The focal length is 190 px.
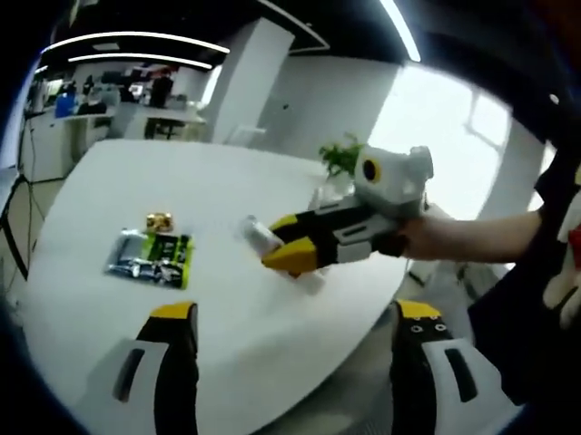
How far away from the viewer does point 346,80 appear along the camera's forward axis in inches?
96.29

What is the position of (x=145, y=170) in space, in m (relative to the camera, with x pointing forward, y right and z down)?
(0.501, -0.510, -0.158)

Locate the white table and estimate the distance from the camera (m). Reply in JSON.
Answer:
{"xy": [237, 326], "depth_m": 0.238}

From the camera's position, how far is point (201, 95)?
3553mm

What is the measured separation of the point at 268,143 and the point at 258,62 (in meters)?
1.700

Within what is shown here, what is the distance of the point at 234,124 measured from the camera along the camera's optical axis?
8.770ft

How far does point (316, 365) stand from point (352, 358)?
0.084m

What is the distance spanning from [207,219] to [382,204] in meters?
0.386

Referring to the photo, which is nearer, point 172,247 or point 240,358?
point 240,358

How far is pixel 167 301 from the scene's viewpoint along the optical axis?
21.9 cm

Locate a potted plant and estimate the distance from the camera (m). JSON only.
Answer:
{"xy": [339, 156], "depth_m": 1.070}

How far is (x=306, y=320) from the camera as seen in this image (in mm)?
293

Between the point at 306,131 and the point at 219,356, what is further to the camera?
the point at 306,131

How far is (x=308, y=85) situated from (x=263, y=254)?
3627mm

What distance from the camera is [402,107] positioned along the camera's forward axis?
2018 millimetres

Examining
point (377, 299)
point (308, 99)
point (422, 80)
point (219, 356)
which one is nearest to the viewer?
point (219, 356)

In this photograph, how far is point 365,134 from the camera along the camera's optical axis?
2.454m

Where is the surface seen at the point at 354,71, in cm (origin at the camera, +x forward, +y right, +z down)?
(232.0, 94.6, -232.3)

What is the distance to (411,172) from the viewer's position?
0.530 feet
